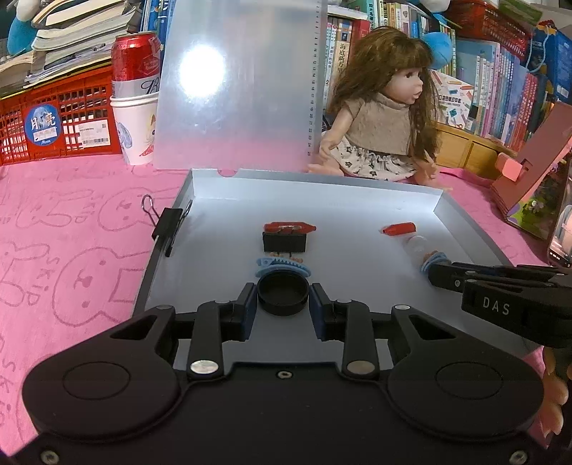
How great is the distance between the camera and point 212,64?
297 millimetres

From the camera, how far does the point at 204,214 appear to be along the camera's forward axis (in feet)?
0.785

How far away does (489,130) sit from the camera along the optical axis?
449mm

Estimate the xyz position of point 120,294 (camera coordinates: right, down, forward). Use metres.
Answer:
(-0.116, 0.049, 0.160)

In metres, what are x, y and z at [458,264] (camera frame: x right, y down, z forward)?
(0.143, 0.032, 0.184)

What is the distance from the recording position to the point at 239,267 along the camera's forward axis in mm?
195

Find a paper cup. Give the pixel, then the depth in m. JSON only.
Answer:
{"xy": [137, 100], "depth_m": 0.270}

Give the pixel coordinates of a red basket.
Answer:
[54,125]

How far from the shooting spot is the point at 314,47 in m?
0.320

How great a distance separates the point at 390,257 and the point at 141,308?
7.88 inches

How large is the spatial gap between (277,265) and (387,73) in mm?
275

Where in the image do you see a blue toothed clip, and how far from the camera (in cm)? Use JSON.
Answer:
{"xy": [282, 267], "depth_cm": 18.5}

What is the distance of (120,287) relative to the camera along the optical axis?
16.5 cm

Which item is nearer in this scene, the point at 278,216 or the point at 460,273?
the point at 460,273

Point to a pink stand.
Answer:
(529, 186)

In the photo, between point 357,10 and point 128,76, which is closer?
point 128,76

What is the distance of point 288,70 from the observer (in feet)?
1.060

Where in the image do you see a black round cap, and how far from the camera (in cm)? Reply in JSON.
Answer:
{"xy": [282, 292], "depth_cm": 17.0}

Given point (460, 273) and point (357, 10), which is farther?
point (357, 10)

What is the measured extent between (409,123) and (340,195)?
0.175 metres

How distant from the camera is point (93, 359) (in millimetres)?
51

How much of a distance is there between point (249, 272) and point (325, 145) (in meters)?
0.222

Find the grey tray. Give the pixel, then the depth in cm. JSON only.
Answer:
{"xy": [358, 186], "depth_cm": 27.8}
